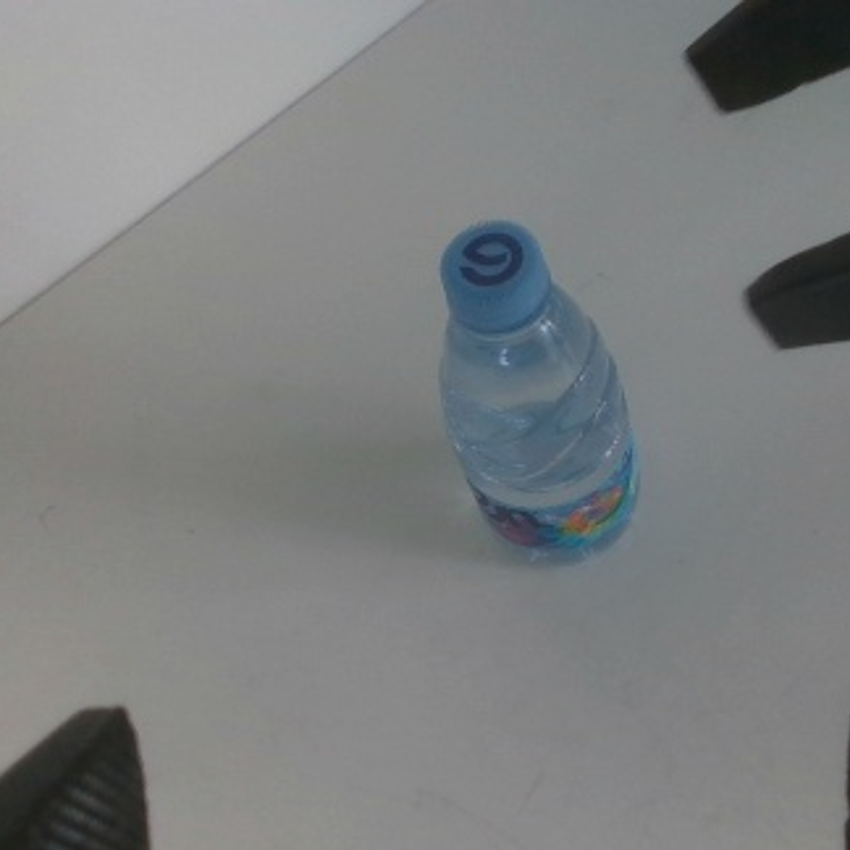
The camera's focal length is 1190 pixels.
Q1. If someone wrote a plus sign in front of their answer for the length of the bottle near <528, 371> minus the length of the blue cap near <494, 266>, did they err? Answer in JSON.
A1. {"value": "no"}

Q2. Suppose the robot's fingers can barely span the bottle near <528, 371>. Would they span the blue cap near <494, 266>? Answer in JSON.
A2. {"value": "yes"}

